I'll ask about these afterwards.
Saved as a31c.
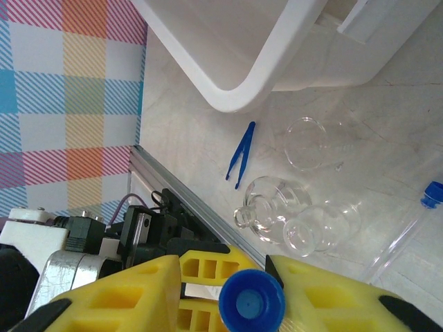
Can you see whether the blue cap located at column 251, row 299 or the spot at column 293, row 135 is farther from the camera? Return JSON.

{"value": "spot at column 293, row 135"}

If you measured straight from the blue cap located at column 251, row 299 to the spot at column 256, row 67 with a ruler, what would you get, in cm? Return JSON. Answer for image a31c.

{"value_cm": 11.3}

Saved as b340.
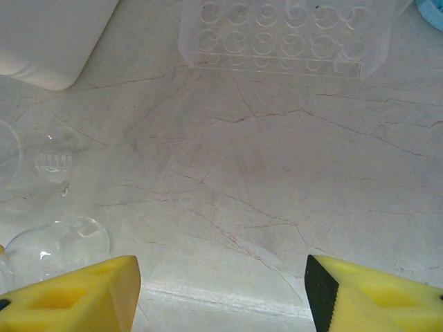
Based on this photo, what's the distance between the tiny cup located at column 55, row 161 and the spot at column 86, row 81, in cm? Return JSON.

{"value_cm": 7.4}

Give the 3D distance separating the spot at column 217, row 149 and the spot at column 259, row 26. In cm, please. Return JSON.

{"value_cm": 9.0}

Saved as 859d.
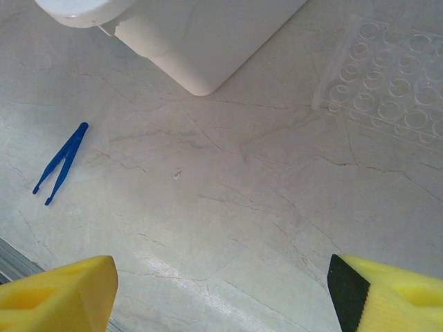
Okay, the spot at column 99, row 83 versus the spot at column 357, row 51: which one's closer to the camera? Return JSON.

{"value": "spot at column 357, row 51"}

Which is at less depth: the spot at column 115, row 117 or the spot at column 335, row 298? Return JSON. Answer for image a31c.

{"value": "spot at column 335, row 298"}

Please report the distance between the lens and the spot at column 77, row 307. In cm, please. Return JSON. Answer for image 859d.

{"value_cm": 7.0}

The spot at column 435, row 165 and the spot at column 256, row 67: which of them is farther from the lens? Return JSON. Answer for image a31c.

{"value": "spot at column 435, row 165"}

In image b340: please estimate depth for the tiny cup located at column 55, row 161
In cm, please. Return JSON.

{"value_cm": 23.1}

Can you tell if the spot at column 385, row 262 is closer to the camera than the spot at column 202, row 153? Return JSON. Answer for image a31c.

{"value": true}

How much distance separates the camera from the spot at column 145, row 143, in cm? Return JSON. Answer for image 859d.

{"value_cm": 29.7}

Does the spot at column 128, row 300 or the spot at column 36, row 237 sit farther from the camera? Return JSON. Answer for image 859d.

{"value": "spot at column 36, row 237"}

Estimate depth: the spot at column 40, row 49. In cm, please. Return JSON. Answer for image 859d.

{"value_cm": 36.2}

